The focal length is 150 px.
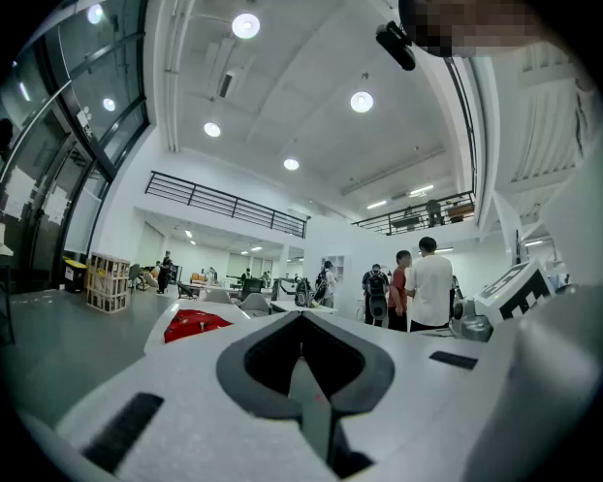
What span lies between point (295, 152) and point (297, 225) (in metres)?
2.978

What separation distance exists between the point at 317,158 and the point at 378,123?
2609 mm

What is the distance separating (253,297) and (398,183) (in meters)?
7.447

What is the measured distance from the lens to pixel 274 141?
186.41 inches

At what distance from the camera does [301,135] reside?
442.4 centimetres

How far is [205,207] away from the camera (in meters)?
4.223

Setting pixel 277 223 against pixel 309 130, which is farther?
pixel 277 223

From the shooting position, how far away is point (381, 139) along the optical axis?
406.9cm

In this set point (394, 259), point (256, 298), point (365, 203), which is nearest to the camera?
point (256, 298)

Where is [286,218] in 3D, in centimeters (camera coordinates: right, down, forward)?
(-62.5, -93.3, 603.2)

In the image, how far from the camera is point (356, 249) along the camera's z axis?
3975 millimetres

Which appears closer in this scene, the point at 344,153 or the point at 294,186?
the point at 344,153

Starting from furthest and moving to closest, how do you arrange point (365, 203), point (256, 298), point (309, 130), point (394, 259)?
point (365, 203) > point (309, 130) > point (394, 259) > point (256, 298)

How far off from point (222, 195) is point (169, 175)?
6.450 ft

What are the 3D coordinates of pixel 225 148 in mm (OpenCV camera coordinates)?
(-2793, -3411, 4508)

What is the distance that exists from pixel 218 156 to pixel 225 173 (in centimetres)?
65.4

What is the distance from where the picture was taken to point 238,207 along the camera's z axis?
16.099 ft

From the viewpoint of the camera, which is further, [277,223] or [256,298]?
[277,223]

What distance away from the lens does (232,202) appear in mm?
4754

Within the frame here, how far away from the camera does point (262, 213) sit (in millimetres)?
5377

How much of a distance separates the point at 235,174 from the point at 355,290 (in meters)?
5.691

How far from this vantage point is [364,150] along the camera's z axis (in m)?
4.702

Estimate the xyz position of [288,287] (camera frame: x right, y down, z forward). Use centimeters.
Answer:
(-40.5, 145.4, 443.2)
